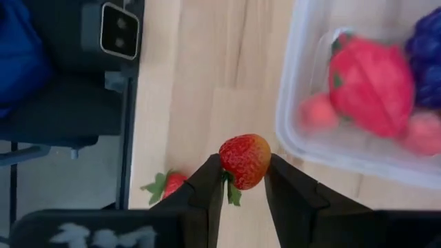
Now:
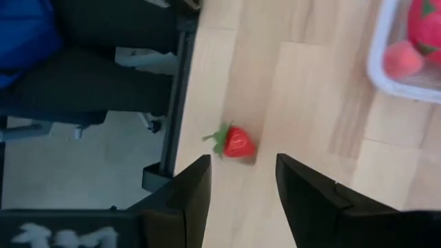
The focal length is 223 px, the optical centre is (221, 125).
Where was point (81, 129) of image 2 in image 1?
[77, 150]
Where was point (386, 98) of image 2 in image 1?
[317, 142]
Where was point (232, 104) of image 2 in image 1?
[174, 147]
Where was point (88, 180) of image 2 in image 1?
[93, 196]
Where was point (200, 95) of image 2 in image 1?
[146, 138]
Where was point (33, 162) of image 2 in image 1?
[42, 179]
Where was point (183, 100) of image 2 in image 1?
[132, 143]
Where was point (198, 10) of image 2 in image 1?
[135, 58]
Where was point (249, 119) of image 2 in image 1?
[190, 162]
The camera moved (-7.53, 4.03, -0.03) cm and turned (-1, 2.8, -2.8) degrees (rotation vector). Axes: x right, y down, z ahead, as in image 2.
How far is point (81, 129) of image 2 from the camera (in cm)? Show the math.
Match in image 1: (77, 150)
Lens distortion: small
Corrected for the turn = (77, 150) rotated by (1, -2.8, 2.8) degrees = (60, 139)
Parallax in x = 60 - 81 = -21 px
Pixels from centre = 60 - 221 = -161 px
Depth = (focal length × move right - pixels from centre × move ahead) / parallax = (223 × (-7.53) - (-161) × (-0.03)) / (-21) = (-1679.19 - 4.83) / (-21) = -1684.02 / (-21) = 80.2 cm
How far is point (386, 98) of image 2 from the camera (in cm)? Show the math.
Match in image 1: (317, 142)
Lens distortion: small
Corrected for the turn = (317, 142) rotated by (1, -2.8, 2.8) degrees = (303, 142)
Parallax in x = 303 - 386 = -83 px
Pixels from centre = 303 - 221 = 82 px
Depth = (focal length × move right - pixels from centre × move ahead) / parallax = (223 × (-7.53) - 82 × (-0.03)) / (-83) = (-1679.19 - (-2.46)) / (-83) = -1676.73 / (-83) = 20.2 cm
